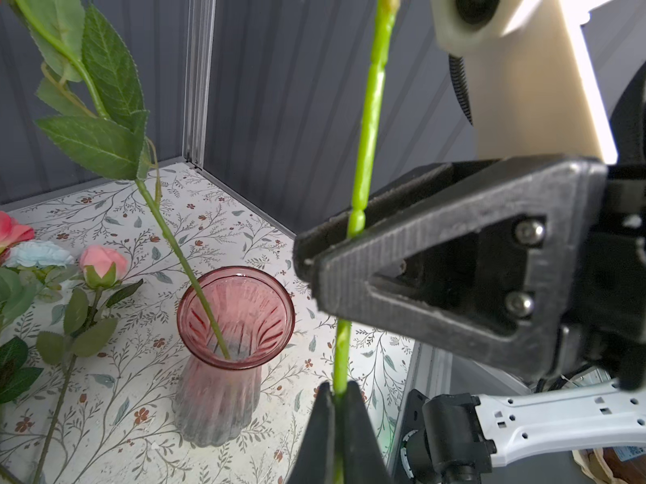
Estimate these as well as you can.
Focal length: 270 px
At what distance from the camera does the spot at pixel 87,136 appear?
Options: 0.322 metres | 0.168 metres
0.168 metres
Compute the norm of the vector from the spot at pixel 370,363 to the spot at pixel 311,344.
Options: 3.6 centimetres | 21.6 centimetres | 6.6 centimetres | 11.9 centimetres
11.9 centimetres
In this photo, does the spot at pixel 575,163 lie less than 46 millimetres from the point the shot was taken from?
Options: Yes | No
No
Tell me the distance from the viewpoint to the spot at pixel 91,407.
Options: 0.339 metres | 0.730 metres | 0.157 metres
0.339 metres
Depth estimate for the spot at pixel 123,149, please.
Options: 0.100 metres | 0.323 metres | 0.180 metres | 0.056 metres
0.180 metres
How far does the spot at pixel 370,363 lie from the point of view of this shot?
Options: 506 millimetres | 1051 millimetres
506 millimetres
